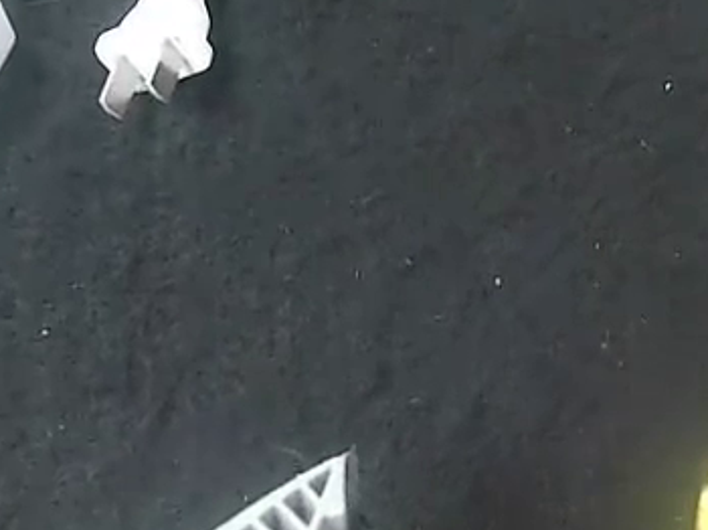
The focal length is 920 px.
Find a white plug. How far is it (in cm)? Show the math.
Location: (158, 47)
Endpoints: (135, 6), (202, 70)
Size in pixels = √((202 − 135)² + (70 − 6)²) = 93 px
Physical size ≈ 2.1 cm
Depth = focal length × physical size ÷ size in pixels = 920 × 2.1 ÷ 93 = 20.8 cm
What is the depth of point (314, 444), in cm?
17.8
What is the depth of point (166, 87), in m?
0.197
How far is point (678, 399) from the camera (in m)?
0.188
